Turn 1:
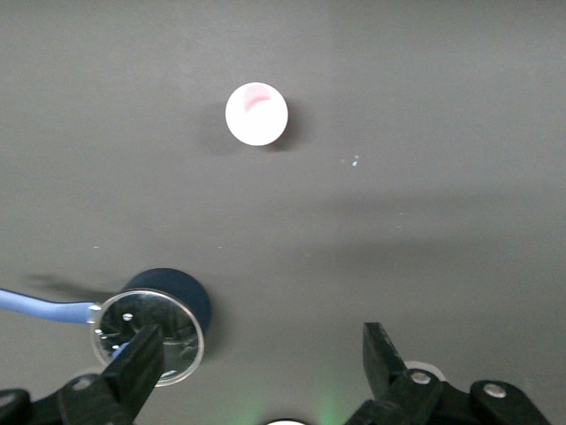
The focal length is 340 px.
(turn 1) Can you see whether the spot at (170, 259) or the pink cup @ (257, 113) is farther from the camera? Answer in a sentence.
Of the spot at (170, 259) and the pink cup @ (257, 113), the camera is farther from the spot at (170, 259).
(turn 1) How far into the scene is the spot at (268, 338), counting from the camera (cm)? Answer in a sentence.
The range from the camera to the spot at (268, 338) is 61.4 centimetres.
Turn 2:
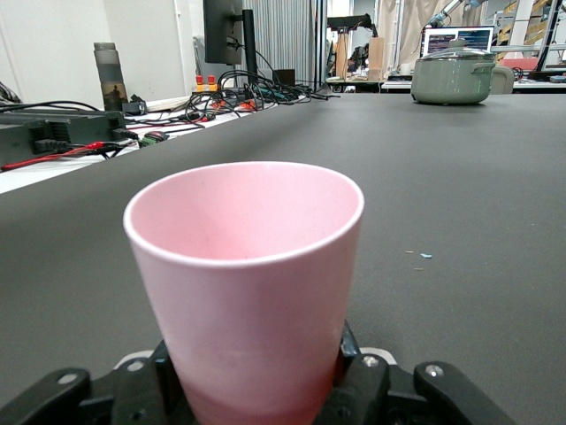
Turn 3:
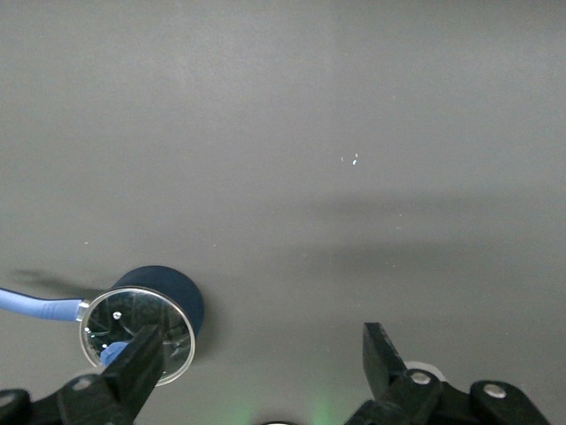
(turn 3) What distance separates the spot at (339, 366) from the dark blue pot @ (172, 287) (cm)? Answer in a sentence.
The vector from the spot at (339, 366) to the dark blue pot @ (172, 287) has a length of 32.7 centimetres.
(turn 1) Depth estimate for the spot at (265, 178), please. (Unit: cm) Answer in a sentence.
The image puts the spot at (265, 178) at a depth of 53.3 centimetres.
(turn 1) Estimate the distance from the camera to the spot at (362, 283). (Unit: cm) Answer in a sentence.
The z-distance from the camera to the spot at (362, 283) is 58.0 centimetres.
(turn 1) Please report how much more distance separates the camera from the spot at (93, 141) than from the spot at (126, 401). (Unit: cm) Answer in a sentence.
Depth-wise, the spot at (93, 141) exceeds the spot at (126, 401) by 40.3 centimetres.
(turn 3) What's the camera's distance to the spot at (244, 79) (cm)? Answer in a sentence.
From the lens, the spot at (244, 79) is about 48.0 centimetres away.
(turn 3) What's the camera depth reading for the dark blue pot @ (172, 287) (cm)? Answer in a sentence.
Judging by eye, the dark blue pot @ (172, 287) is 52.5 centimetres from the camera.
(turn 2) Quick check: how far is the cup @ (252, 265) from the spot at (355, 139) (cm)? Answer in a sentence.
In the real scene, the cup @ (252, 265) and the spot at (355, 139) are separated by 56.0 centimetres, point to point.
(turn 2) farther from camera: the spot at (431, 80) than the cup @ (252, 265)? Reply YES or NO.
YES
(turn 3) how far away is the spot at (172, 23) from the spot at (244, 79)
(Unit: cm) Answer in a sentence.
Measured in 3D, the distance from the spot at (244, 79) to the spot at (172, 23) is 11.8 centimetres.
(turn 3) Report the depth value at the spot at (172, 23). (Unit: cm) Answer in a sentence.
In camera coordinates, the spot at (172, 23) has a depth of 46.1 centimetres.
